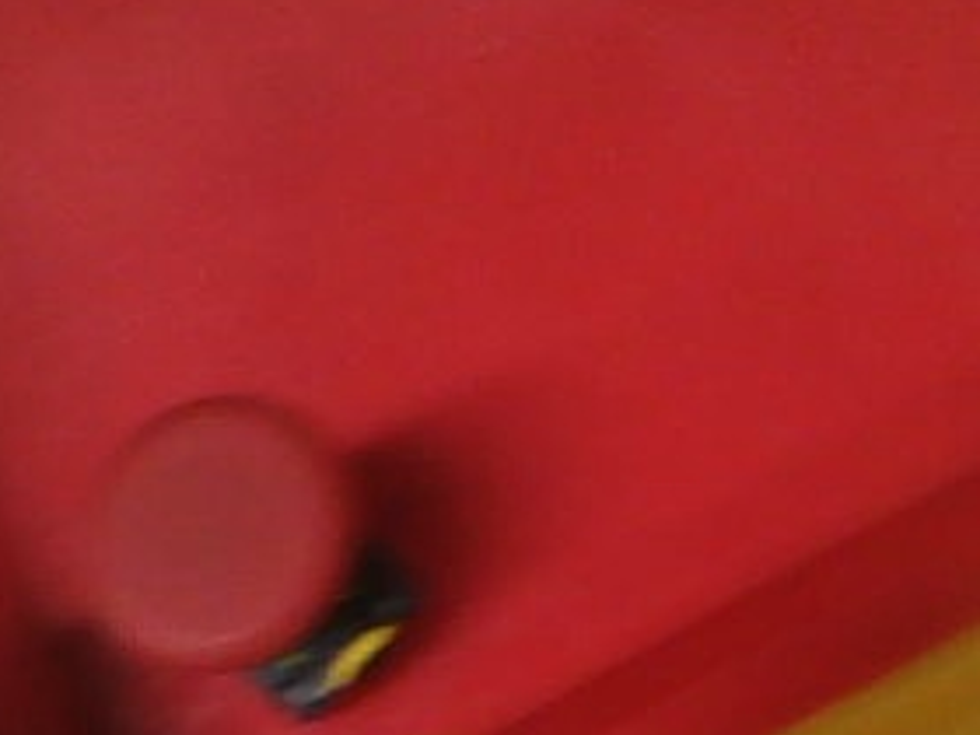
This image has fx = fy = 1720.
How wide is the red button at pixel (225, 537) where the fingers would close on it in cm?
3.6

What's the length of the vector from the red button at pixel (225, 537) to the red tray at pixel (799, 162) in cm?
14.6

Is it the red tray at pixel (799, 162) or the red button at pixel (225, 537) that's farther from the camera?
red tray

